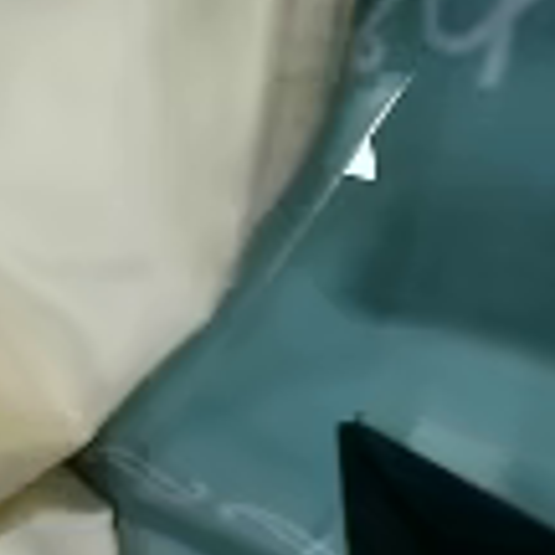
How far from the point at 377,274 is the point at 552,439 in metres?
0.034

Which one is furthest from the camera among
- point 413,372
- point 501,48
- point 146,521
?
point 146,521

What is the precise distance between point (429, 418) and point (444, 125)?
0.056m

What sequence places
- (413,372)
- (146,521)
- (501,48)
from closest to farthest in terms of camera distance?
(501,48) → (413,372) → (146,521)

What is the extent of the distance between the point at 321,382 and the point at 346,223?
1.47 inches

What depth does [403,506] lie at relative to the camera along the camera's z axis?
0.558 feet

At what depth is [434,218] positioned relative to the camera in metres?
0.165

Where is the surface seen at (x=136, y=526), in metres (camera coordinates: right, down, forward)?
(-0.033, 0.058, 0.275)

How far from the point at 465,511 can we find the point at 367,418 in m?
0.040

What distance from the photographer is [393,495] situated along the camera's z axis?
0.571ft

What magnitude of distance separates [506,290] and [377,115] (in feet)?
0.098

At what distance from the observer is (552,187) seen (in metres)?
0.151

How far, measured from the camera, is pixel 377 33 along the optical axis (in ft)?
0.493

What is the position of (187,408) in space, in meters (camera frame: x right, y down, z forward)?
(-0.018, 0.026, 0.231)

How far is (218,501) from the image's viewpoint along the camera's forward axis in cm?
24.5

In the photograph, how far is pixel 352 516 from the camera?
0.194m

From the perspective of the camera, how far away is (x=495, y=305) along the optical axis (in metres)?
0.169

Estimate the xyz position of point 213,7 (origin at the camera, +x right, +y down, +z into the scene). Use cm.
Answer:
(-0.8, -3.5, 15.3)

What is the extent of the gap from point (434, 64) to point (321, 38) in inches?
0.56

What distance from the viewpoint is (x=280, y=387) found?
20.9 centimetres

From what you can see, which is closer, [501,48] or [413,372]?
[501,48]

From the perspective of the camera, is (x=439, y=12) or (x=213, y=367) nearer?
(x=439, y=12)

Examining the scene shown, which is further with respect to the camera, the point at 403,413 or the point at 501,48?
the point at 403,413
